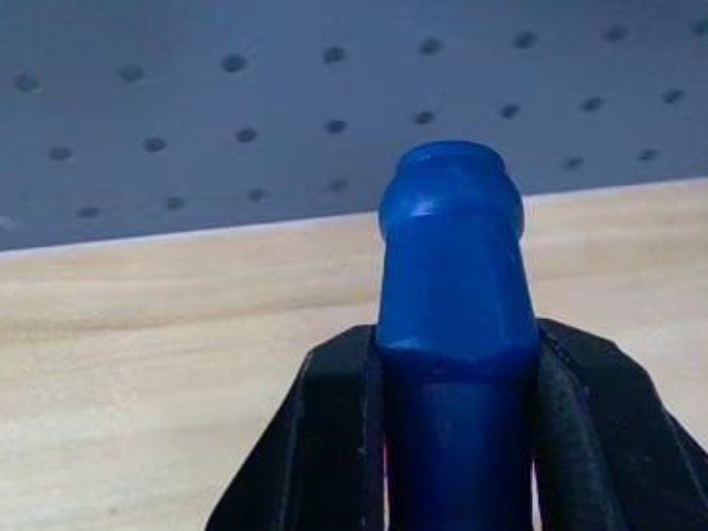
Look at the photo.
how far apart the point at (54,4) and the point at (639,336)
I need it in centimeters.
Somewhere around 16.0 centimeters.
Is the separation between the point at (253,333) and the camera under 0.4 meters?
Yes.
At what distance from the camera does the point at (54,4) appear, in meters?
Roughly 0.169 meters.
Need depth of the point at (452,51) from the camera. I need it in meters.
It's roughly 0.190 meters from the lens.
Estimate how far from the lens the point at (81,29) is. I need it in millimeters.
Maybe 175 millimeters.
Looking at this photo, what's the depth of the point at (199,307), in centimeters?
Maybe 20.0 centimeters.
